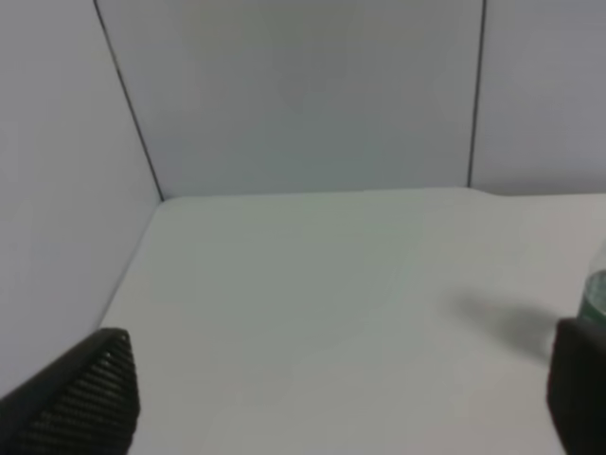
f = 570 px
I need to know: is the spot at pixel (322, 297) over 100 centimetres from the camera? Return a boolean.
False
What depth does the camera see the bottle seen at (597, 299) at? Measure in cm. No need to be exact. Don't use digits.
Forty-three centimetres.
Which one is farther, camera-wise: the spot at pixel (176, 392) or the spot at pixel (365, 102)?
The spot at pixel (365, 102).
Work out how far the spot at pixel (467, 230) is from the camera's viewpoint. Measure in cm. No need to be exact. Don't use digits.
Sixty-five centimetres.
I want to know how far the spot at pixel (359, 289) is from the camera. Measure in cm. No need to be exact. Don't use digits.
Fifty-eight centimetres.
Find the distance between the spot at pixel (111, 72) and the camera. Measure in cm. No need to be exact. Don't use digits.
Sixty-five centimetres.
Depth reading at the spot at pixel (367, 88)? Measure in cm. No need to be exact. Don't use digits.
Sixty-six centimetres.
